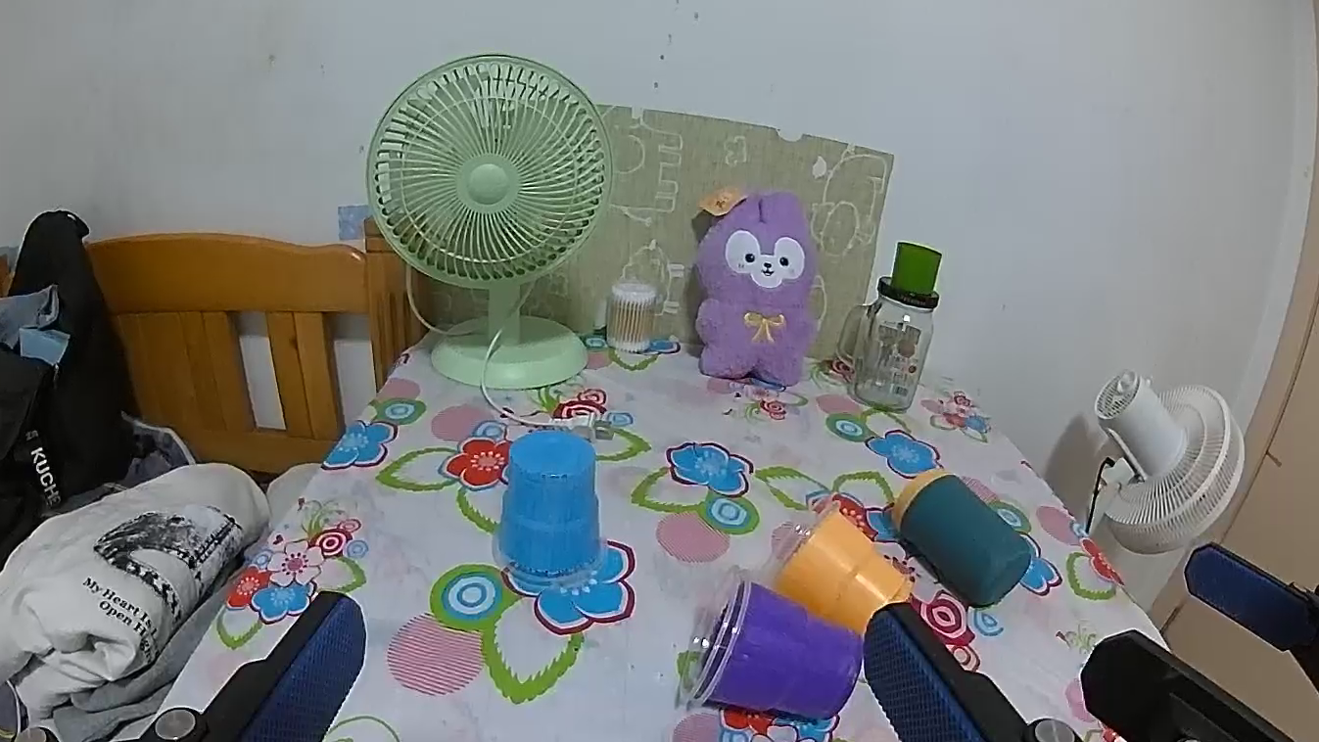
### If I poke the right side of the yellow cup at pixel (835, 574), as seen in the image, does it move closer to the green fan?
Yes.

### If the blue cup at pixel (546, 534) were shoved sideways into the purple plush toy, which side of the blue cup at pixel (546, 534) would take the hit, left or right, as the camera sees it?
Right.

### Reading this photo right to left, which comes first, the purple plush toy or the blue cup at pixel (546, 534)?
The purple plush toy.

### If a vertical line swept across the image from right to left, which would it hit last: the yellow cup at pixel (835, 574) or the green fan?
The green fan.

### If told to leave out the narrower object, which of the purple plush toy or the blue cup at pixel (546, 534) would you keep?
The purple plush toy.

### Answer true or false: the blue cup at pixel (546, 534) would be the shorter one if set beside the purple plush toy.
True.

